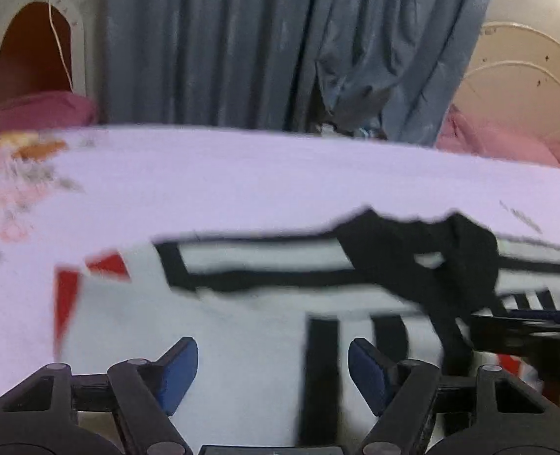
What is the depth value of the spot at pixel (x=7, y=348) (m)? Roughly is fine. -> Approximately 0.14 m
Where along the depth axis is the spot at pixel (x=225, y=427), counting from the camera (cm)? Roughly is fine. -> Approximately 14 cm
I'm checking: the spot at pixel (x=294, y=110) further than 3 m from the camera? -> No
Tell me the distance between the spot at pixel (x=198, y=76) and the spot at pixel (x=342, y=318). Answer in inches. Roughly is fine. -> Approximately 50 in
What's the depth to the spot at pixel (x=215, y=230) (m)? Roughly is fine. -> Approximately 0.24 m
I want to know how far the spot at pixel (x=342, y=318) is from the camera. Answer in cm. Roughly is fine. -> Approximately 20 cm
